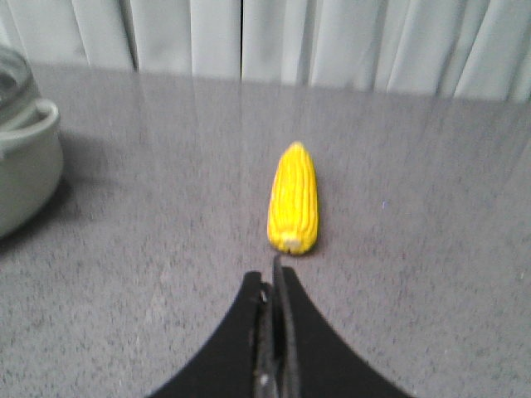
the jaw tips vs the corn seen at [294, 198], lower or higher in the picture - lower
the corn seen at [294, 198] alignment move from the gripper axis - right by 0.028 m, down by 0.085 m
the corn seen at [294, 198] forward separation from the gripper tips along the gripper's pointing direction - 0.291 m
